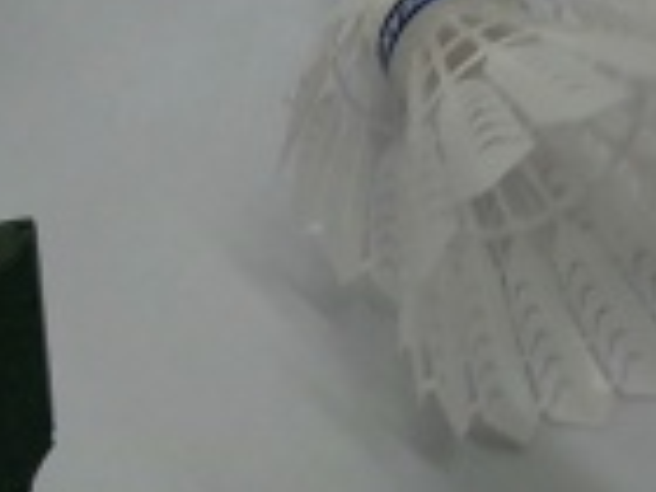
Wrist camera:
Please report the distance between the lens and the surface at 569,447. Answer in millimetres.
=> 151
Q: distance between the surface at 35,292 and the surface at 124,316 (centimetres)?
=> 7.5
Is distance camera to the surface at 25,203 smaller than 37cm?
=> yes
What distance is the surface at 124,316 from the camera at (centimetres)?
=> 17.1
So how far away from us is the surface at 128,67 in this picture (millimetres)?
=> 203
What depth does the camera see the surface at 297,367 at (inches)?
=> 6.4
